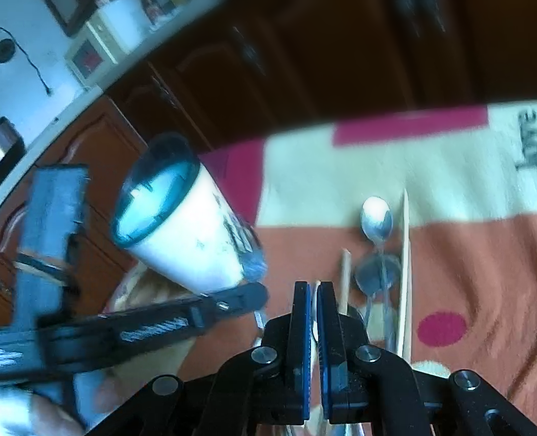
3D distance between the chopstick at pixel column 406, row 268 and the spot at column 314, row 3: 57 centimetres
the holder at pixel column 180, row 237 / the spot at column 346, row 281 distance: 15 centimetres
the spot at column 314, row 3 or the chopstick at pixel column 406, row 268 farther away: the spot at column 314, row 3
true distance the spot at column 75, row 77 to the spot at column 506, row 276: 198 centimetres
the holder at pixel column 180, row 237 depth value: 27 centimetres
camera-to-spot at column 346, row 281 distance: 25 centimetres
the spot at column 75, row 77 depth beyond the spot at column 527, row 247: 126 centimetres
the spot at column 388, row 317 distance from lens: 22 centimetres
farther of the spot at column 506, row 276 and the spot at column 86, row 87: the spot at column 86, row 87
